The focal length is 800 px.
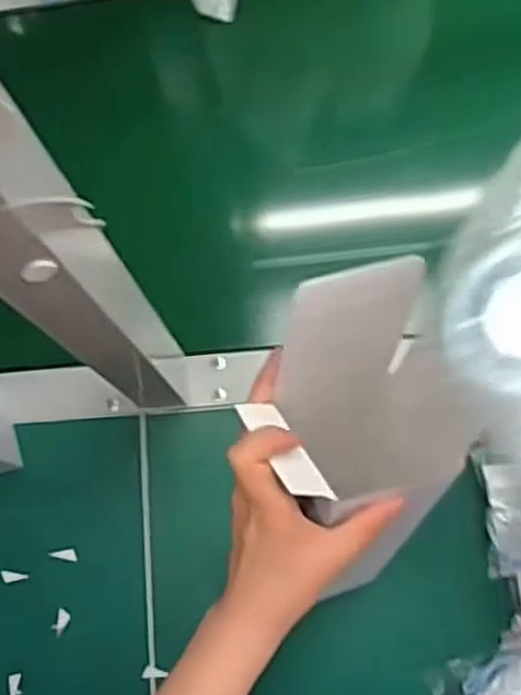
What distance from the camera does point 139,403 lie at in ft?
2.030

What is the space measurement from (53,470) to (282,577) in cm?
27.4

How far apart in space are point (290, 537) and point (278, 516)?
16 millimetres

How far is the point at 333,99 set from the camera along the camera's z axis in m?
0.917

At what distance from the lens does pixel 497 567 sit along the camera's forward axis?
1.869ft

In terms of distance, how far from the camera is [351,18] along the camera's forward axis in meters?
0.854

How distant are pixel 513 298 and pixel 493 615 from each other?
333 mm

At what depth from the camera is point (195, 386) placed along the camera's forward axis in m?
0.612

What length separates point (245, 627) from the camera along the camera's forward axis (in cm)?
41.1

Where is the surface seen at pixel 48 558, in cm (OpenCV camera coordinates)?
(-16.8, 16.8, 59.8)

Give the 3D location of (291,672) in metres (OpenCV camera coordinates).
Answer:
(0.024, 0.242, 0.566)

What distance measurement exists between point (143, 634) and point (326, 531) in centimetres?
23.6

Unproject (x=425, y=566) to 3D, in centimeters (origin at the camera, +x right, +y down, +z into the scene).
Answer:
(11.8, 16.3, 58.1)

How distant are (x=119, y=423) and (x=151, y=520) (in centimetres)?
8.1

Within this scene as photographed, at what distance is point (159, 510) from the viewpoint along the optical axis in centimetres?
60.1

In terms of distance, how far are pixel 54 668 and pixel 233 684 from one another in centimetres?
23.4

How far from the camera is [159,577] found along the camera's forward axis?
59.1 cm

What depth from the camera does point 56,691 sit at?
57.3 centimetres
